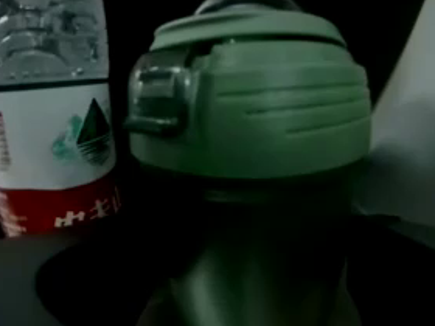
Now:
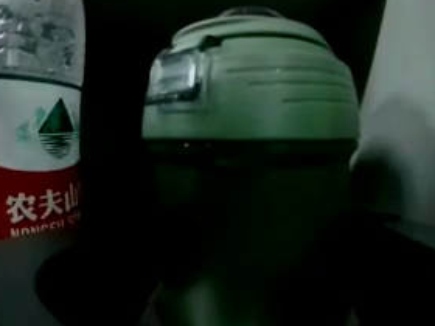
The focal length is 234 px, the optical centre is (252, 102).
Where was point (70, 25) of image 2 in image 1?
[90, 9]
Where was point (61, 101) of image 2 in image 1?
[94, 103]
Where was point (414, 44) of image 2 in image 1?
out of view
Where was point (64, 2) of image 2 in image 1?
out of view
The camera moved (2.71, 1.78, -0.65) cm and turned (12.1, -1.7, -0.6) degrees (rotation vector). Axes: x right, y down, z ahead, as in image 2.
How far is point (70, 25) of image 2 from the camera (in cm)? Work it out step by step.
In image 1: (90, 9)
Lens distortion: too large to triangulate
Estimated depth ≈ 9.9 cm
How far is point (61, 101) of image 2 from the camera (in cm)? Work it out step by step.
In image 1: (94, 103)
Lens distortion: too large to triangulate
Estimated depth ≈ 9.3 cm
